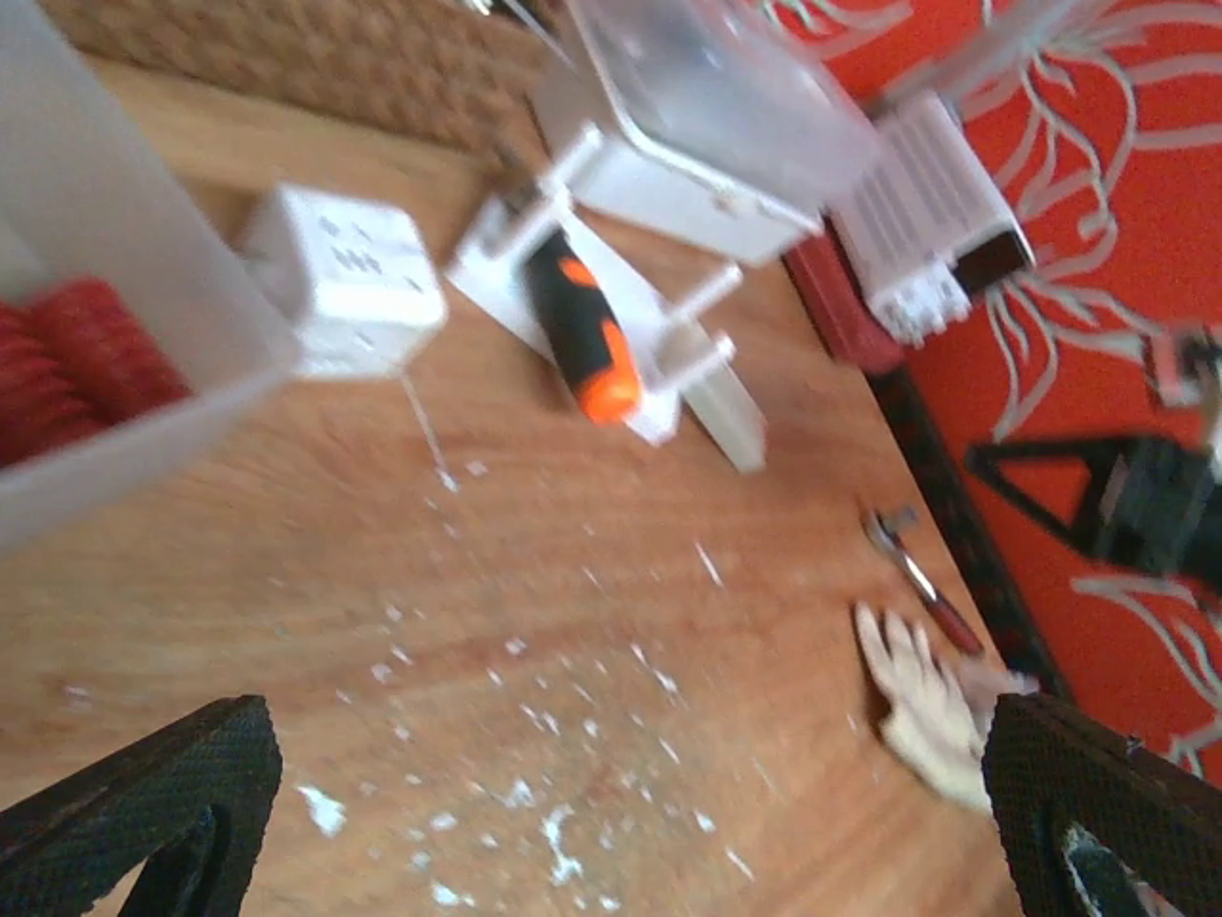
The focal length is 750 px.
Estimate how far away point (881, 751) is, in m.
0.472
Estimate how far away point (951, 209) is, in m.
0.680
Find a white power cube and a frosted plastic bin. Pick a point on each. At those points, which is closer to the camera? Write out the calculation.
White power cube: pixel (340, 266), depth ≈ 26.9 cm
Frosted plastic bin: pixel (90, 201), depth ≈ 23.2 cm
Comparison: 23.2 < 26.9
Closer: frosted plastic bin
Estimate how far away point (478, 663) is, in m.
0.301
